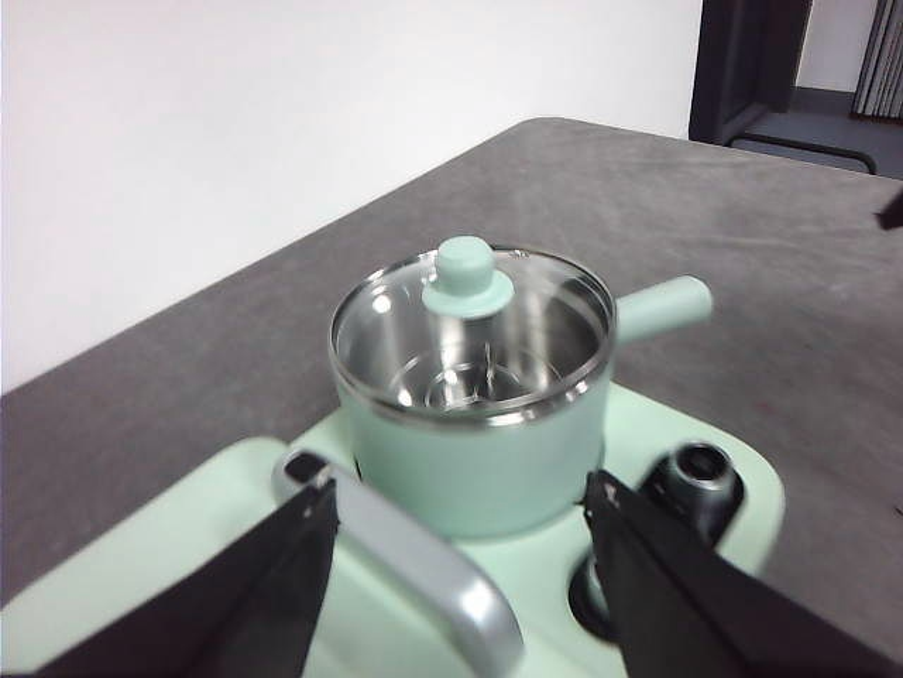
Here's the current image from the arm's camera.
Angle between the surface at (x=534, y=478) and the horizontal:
89°
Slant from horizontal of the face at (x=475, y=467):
88°
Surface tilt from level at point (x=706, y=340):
0°
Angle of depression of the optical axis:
37°
